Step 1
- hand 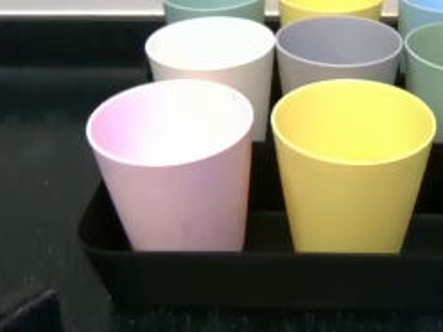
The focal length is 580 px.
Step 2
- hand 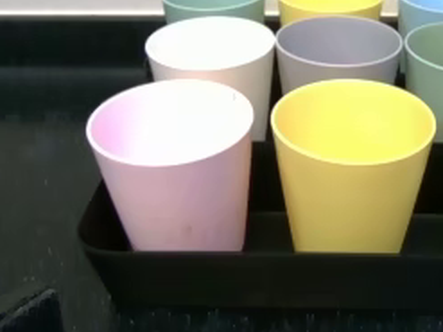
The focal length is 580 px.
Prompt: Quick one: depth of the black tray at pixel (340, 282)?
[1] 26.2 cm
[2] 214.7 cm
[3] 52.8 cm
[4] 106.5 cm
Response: [1]

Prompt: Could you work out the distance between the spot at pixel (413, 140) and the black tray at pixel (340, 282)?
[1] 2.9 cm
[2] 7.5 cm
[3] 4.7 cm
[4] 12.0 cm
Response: [2]

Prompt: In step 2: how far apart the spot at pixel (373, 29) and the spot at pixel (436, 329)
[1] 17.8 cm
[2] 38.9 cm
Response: [1]

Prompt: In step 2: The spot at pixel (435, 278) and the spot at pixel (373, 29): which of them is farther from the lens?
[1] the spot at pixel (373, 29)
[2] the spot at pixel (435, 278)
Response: [1]

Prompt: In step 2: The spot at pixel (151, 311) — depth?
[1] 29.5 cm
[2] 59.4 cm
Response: [1]

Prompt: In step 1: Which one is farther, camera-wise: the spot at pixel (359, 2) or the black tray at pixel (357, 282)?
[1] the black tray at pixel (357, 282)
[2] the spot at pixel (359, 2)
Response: [2]

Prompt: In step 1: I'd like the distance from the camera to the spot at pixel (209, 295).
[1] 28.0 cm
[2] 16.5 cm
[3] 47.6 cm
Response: [1]

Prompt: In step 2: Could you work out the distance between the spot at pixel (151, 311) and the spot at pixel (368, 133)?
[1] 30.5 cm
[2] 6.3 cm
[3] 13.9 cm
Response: [3]

